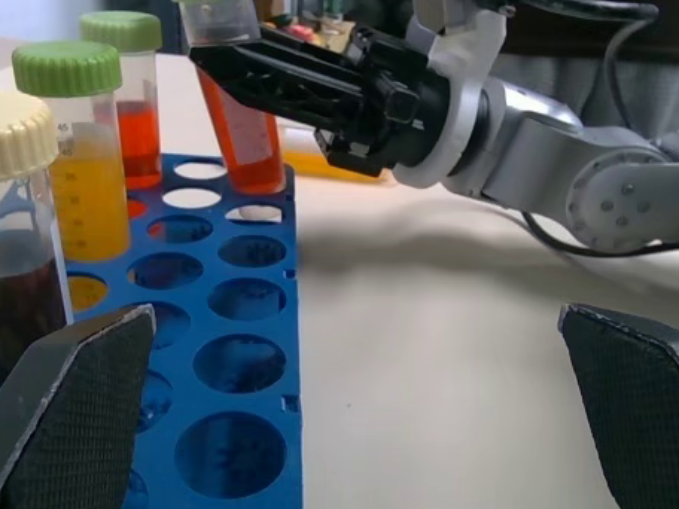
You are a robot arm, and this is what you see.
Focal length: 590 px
Measured from the camera, the closer of the spot at pixel (x=262, y=112) and the spot at pixel (x=384, y=477) is the spot at pixel (x=384, y=477).
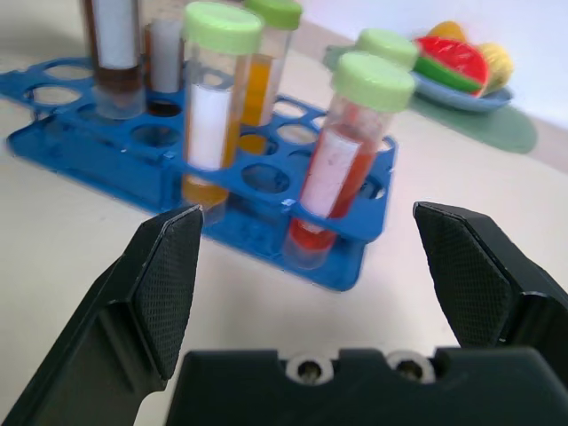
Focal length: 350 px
Measured from the camera, the closer of the spot at pixel (x=457, y=64) and the spot at pixel (x=27, y=164) is the spot at pixel (x=27, y=164).
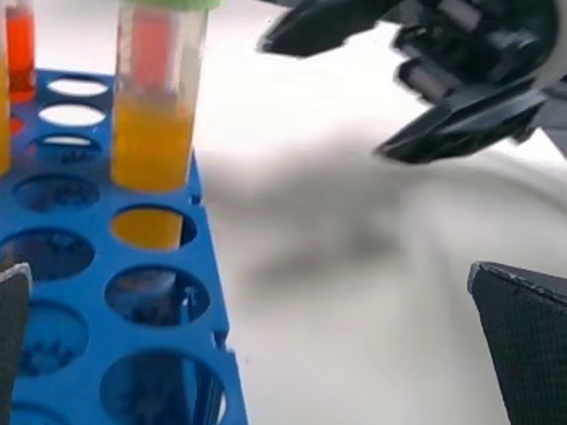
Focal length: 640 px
Measured from the camera, the closer of the spot at pixel (x=195, y=29) and the spot at pixel (x=508, y=190) is the spot at pixel (x=195, y=29).
